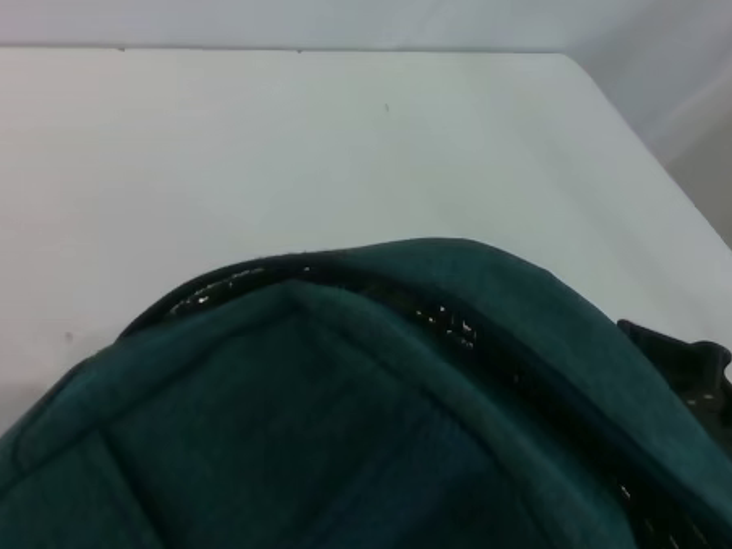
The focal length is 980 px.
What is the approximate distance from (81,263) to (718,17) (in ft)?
2.676

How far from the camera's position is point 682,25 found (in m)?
0.965

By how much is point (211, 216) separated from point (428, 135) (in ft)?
0.718

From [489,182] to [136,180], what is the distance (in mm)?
278

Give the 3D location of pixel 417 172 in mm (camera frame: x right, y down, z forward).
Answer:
(31, -63, 606)

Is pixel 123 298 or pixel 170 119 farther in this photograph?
pixel 170 119

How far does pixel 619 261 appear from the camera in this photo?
706 millimetres

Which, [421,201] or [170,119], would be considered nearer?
[170,119]

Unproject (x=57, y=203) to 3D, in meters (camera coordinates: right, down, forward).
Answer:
(-0.127, -0.029, 0.413)

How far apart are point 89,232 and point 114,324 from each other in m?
0.046

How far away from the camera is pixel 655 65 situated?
1.044 meters

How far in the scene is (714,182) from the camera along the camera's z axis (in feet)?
4.869

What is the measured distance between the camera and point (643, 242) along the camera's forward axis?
75.2 cm

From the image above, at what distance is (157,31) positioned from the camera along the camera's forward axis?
49.9 centimetres

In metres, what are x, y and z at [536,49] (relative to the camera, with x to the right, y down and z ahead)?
(0.143, -0.188, 0.819)

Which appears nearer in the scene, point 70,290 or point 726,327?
point 70,290

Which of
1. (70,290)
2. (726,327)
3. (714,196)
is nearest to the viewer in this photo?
(70,290)

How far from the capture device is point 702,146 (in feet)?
4.887

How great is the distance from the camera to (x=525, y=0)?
71.0 centimetres

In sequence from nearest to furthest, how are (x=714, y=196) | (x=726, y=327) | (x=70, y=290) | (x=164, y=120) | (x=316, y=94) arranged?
(x=70, y=290) < (x=164, y=120) < (x=316, y=94) < (x=726, y=327) < (x=714, y=196)

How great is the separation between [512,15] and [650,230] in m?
0.201

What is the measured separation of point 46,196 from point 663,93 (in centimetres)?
90.4

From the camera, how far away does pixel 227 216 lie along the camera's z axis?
18.60 inches
